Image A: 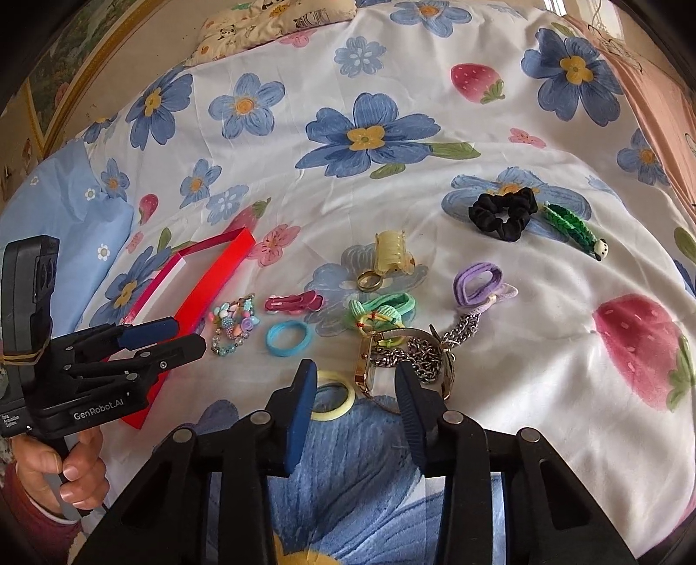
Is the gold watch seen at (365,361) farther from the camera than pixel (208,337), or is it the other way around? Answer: pixel (208,337)
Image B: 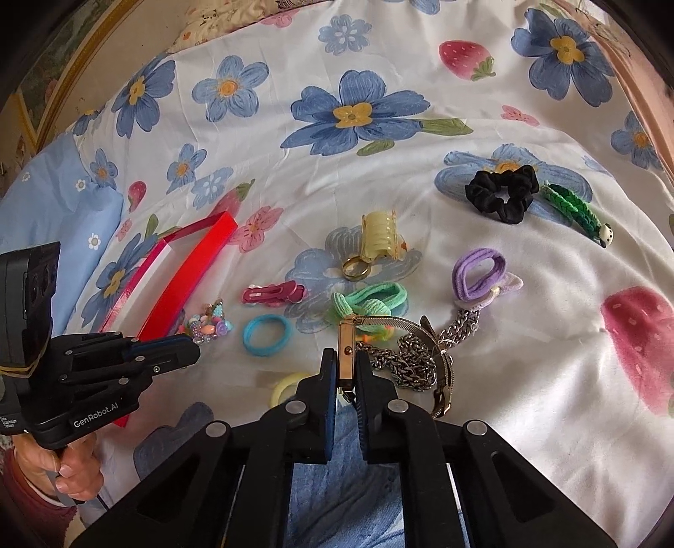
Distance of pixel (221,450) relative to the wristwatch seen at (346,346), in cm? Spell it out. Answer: seven centimetres
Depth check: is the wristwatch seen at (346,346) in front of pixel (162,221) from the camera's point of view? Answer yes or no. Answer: yes
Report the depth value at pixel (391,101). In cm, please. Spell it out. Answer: thirty-eight centimetres
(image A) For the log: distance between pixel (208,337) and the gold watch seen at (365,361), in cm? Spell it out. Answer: seventeen centimetres
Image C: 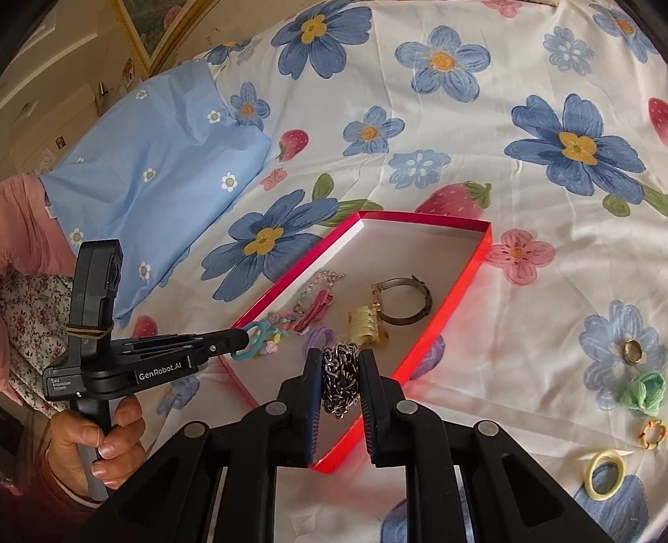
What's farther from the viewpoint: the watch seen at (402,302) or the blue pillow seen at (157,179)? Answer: the blue pillow
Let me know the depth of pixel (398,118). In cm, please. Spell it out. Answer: forty-nine centimetres
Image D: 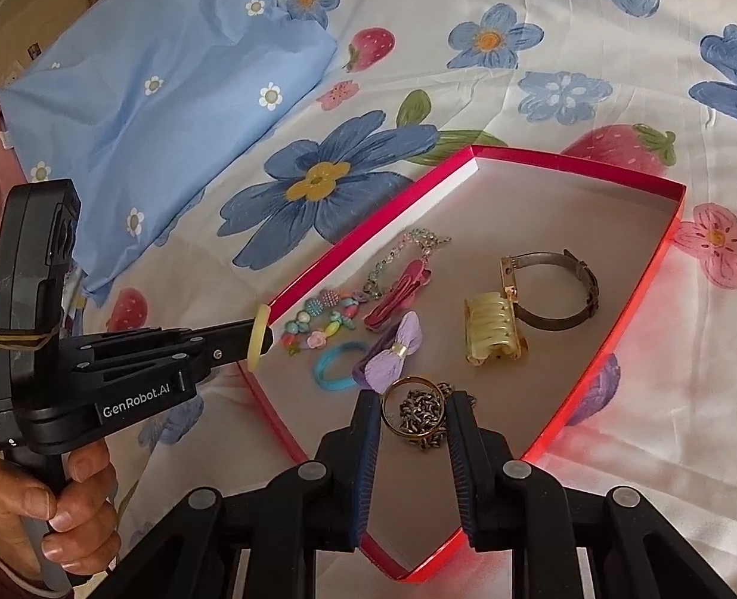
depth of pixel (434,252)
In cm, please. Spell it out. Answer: twenty-eight centimetres
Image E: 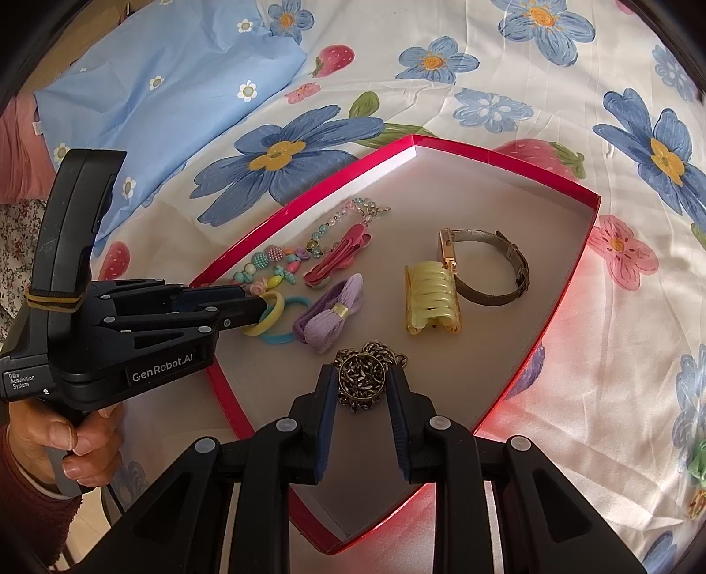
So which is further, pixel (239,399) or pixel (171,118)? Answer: pixel (171,118)
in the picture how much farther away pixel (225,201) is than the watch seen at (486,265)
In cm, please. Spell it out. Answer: thirteen centimetres
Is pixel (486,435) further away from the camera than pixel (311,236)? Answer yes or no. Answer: no
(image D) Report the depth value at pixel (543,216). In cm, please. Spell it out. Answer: twenty-five centimetres
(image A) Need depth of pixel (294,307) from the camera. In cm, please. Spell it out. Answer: twenty-three centimetres
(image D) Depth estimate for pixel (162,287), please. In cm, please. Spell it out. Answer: forty-three centimetres
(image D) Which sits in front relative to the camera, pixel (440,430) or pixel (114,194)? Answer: pixel (440,430)
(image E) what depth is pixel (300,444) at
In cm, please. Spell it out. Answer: seven centimetres
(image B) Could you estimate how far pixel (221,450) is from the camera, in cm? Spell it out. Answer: five centimetres
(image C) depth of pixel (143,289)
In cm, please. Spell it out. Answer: fifty-three centimetres
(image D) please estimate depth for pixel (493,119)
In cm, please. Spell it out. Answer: thirty-seven centimetres
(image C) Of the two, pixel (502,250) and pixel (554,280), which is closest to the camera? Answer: pixel (554,280)
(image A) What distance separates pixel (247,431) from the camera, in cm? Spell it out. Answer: seven centimetres
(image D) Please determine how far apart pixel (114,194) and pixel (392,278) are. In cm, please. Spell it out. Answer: fifty-seven centimetres
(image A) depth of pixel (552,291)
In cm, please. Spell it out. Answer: sixteen centimetres
